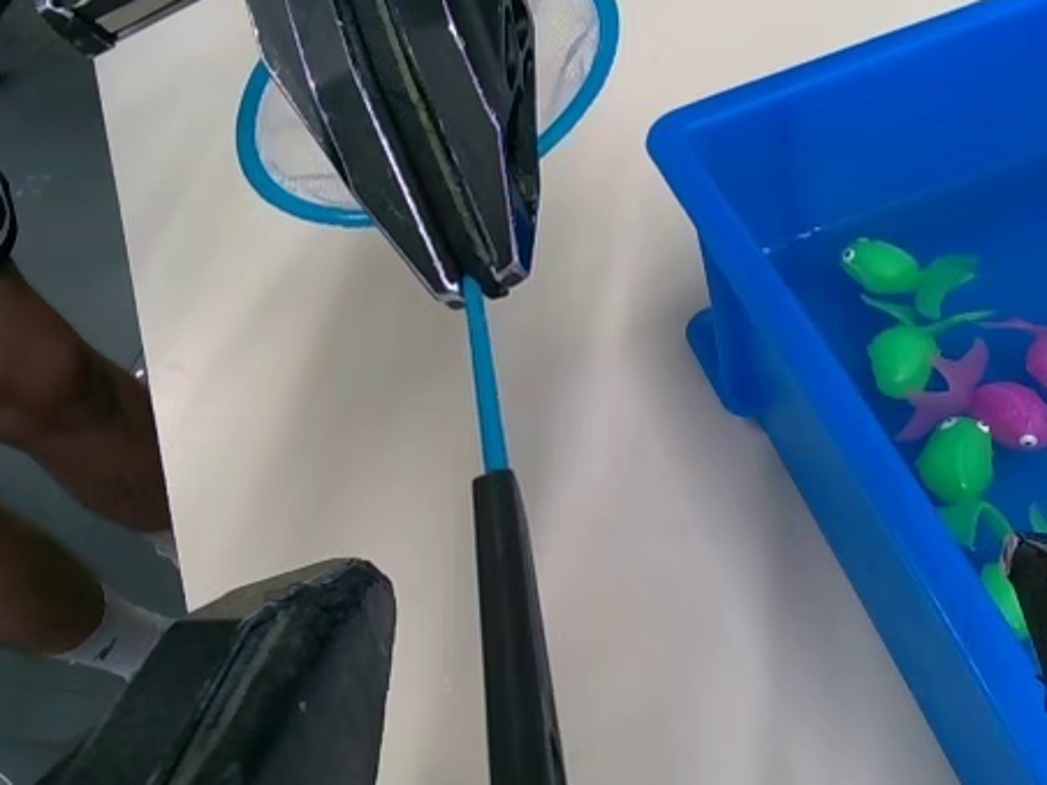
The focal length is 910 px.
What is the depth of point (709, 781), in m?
0.225
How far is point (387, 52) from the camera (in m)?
0.110
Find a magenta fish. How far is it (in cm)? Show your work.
Position in the image: (1018, 415)
Endpoints: (987, 385), (1043, 447)
Size in the image = sqrt((1043 - 987)^2 + (447 - 385)^2) = 84 px
Physical size ≈ 2.1 cm
Depth = focal length * physical size / size in the image = 910 * 2.1 / 84 = 22.8 cm
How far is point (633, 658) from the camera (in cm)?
24.6
